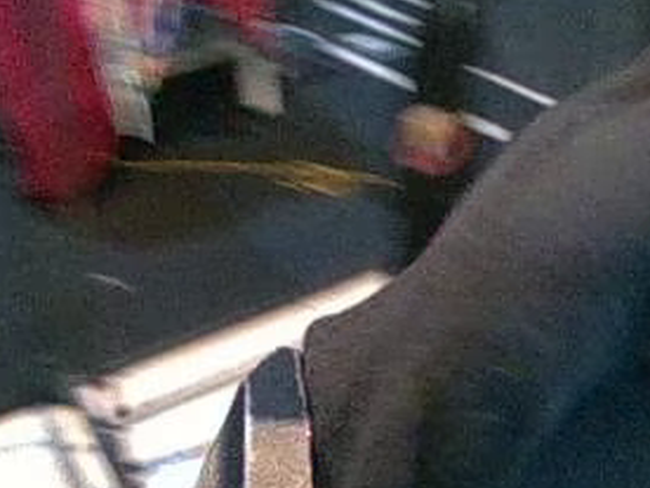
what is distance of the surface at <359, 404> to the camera Depth: 7.9 centimeters.
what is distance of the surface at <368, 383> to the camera Depth: 7.9 centimeters.
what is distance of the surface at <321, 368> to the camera Depth: 8.4 centimeters.
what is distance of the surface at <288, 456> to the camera Depth: 7.7 centimeters.
